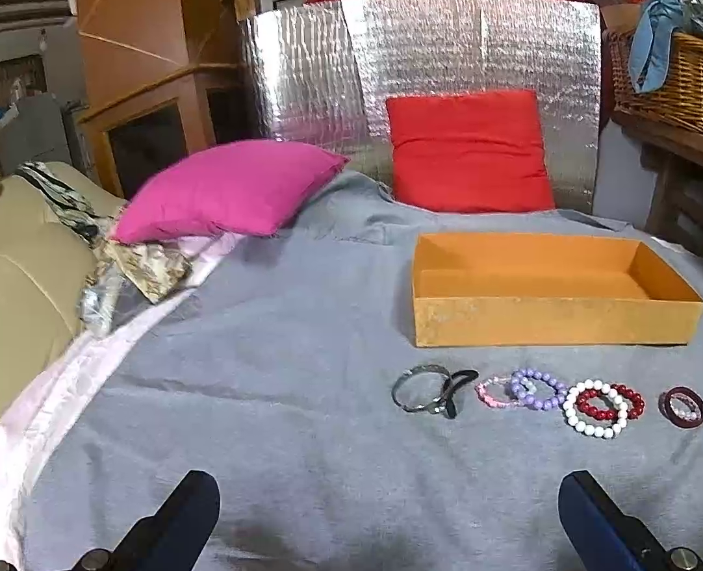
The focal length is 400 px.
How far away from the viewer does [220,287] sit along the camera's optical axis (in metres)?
0.663

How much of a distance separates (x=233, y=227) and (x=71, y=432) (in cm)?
39.1

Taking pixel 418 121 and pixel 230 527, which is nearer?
pixel 230 527

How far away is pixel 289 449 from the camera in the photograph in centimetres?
33.8

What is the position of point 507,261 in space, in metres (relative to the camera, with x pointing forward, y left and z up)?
(0.570, -0.233, 0.042)

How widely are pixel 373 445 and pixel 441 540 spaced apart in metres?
0.109

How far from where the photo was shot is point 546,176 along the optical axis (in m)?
0.909

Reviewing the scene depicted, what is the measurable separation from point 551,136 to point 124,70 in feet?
3.992

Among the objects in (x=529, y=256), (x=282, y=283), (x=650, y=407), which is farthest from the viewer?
(x=282, y=283)

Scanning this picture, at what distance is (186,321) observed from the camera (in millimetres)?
566

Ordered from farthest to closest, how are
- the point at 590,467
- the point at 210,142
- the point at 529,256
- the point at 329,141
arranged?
the point at 329,141 → the point at 210,142 → the point at 529,256 → the point at 590,467

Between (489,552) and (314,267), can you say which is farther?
(314,267)

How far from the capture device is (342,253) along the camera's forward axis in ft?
2.267

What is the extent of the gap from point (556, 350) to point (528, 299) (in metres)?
0.073

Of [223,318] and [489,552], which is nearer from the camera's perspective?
[489,552]

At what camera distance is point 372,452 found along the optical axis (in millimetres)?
323

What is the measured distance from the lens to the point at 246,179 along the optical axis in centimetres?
66.2

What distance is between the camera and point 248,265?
2.324 ft

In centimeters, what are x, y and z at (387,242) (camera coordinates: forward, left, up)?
(71.7, -6.4, 7.8)

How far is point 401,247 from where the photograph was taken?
2.286ft

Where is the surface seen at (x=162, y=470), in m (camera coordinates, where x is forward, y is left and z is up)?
(0.331, 0.192, -0.172)

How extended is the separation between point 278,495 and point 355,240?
50.2cm

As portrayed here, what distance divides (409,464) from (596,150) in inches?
42.89
